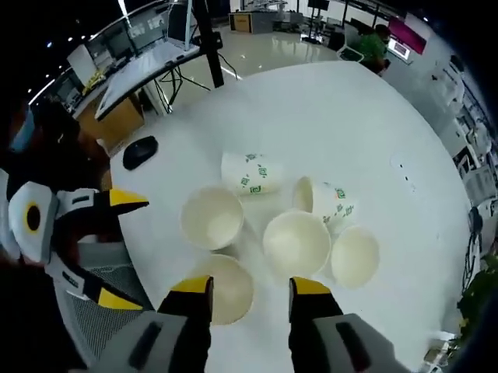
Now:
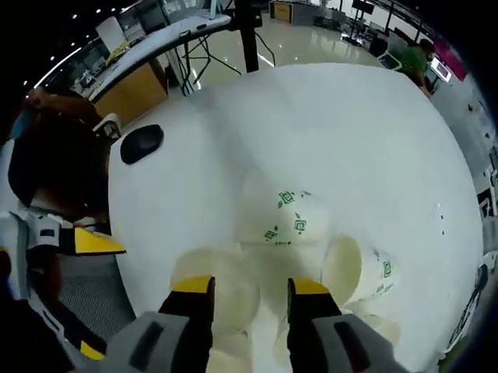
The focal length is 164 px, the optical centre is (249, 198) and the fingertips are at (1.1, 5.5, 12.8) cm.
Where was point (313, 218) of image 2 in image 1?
[271, 167]
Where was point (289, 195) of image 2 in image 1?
[253, 155]
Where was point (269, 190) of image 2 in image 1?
[239, 154]
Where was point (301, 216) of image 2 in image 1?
[262, 165]
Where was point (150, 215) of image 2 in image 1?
[154, 203]
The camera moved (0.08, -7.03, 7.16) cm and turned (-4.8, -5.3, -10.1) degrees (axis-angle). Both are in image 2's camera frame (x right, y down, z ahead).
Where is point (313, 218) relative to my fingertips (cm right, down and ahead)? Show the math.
Same point in image 1: (271, 167)
Lens distortion: small
With the camera's turn undone = (271, 167) rotated by (4.8, 5.3, 10.1) degrees = (294, 158)
Shift in y = 158 - 218 = -60 px
Pixels from centre = 158 - 198 = -40 px
Depth = (focal length · move down - pixels from centre · move ahead) / shift = (164 · (-7.03) - (-40) · 7.16) / (-60) = (-1152.92 - (-286.4)) / (-60) = -866.52 / (-60) = 14.4 cm
Right of the camera ≈ 6.0 cm
Down from the camera ≈ 1.9 cm
From the fingertips = (right, down, depth) - fingertips = (6.0, 1.9, 14.4) - (1.1, 5.5, 12.8) = (4.9, -3.6, 1.6) cm
Between the fingers? no
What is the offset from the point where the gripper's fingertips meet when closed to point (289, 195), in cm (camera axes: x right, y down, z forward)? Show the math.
Same point in image 1: (253, 155)
Lens distortion: small
With the camera's turn undone = (253, 155) rotated by (4.8, 5.3, 10.1) degrees = (277, 142)
Shift in y = 142 - 195 = -53 px
Pixels from centre = 142 - 198 = -56 px
Depth = (focal length · move down - pixels from centre · move ahead) / shift = (164 · (-7.03) - (-56) · 7.16) / (-53) = (-1152.92 - (-400.96)) / (-53) = -751.96 / (-53) = 14.2 cm
Right of the camera ≈ 3.6 cm
Down from the camera ≈ -0.3 cm
From the fingertips = (right, down, depth) - fingertips = (3.6, -0.3, 14.2) - (1.1, 5.5, 12.8) = (2.5, -5.8, 1.4) cm
Between the fingers? no
